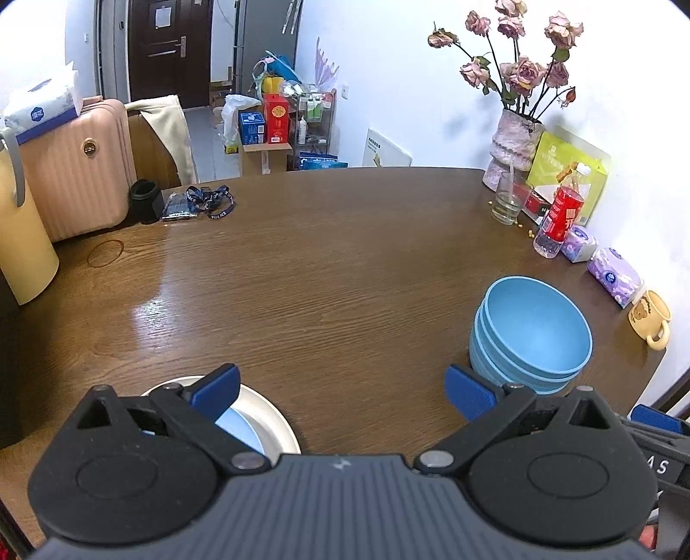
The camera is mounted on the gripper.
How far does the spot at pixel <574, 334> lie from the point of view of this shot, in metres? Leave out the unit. 0.322
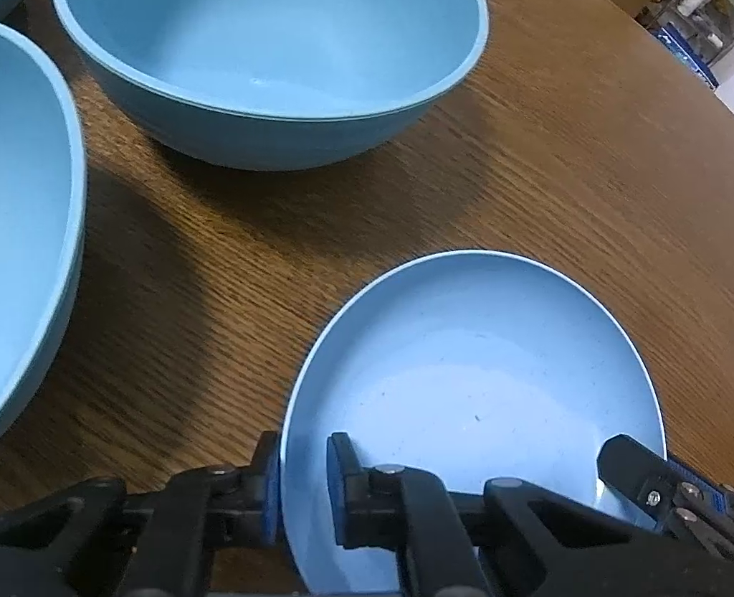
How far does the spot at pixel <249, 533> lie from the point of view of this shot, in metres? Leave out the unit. 0.094
